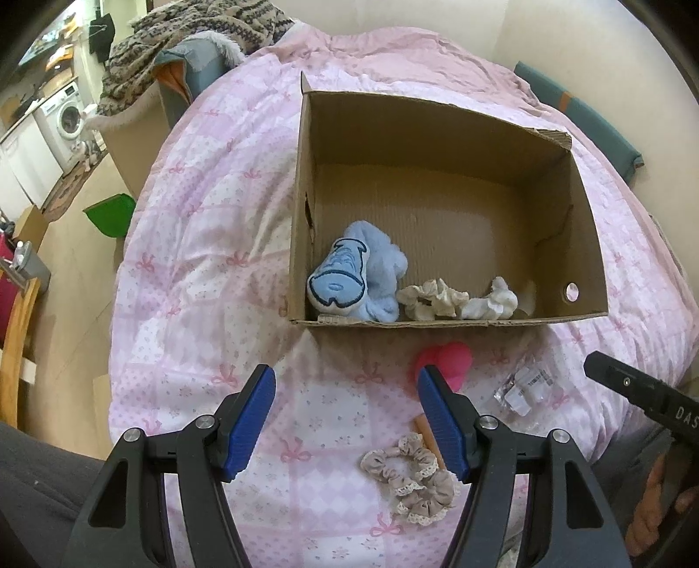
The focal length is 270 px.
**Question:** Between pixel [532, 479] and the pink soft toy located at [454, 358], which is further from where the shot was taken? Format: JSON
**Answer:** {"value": "pink soft toy located at [454, 358]"}

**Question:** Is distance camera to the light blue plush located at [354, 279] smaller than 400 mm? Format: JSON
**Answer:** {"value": true}

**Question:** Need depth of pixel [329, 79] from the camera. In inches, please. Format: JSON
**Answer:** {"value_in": 21.0}

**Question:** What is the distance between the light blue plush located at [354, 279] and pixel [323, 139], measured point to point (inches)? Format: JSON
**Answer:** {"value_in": 5.7}

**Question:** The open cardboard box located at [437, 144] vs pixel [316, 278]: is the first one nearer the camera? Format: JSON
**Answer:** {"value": false}

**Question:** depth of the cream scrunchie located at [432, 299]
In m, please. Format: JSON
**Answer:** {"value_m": 0.225}

